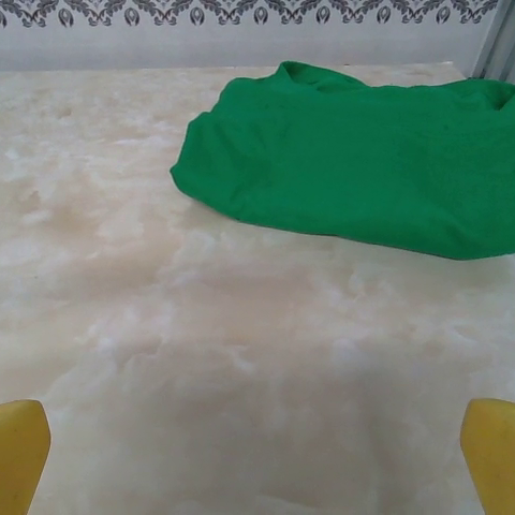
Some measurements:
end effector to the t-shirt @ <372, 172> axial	0.161 m
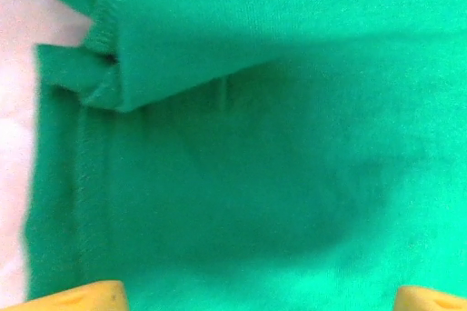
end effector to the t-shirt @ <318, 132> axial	0.047 m
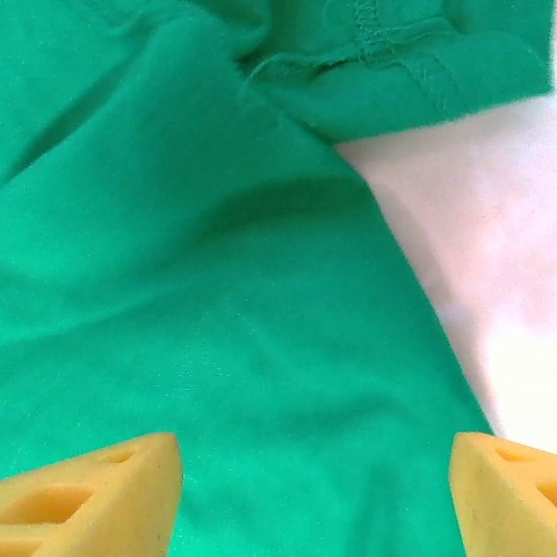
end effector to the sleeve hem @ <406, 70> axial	0.054 m
